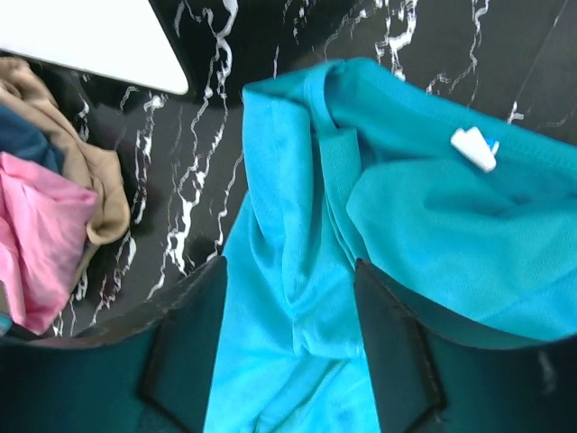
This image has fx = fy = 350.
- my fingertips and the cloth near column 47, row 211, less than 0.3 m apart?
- Yep.
